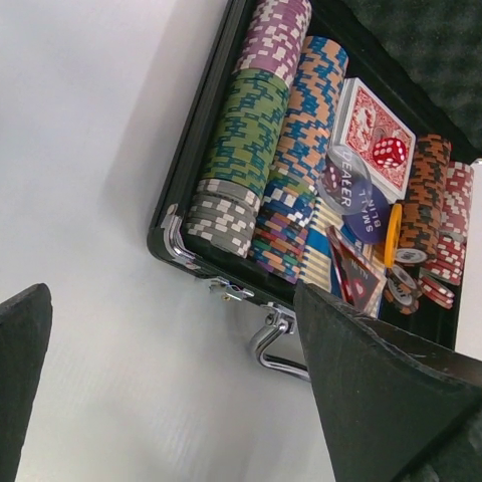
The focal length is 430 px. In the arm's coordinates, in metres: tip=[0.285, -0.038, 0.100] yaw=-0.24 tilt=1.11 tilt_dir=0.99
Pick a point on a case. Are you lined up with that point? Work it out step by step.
Case: at (481, 67)
Spot straight below the gripper: (77, 295)
Offset right in the picture ≈ 0.292 m
Offset up in the picture ≈ 0.175 m
Picture right, in the arm's axes = (cos(yaw), sin(yaw)) = (cos(-0.24), sin(-0.24)) = (0.971, -0.238)
Picture up, in the arm's axes = (-sin(yaw), cos(yaw)) = (0.238, 0.971)
Move = offset right · picture right + offset up · picture up = 0.292 · (0.971, -0.238) + 0.175 · (0.238, 0.971) = (0.325, 0.100) m
Goal = tip + move = (0.285, -0.038) + (0.325, 0.100) = (0.610, 0.062) m
Length of the move = √(0.325² + 0.100²) = 0.340 m
Lined up (within 0.02 m)? 0.340 ≥ 0.02, so no
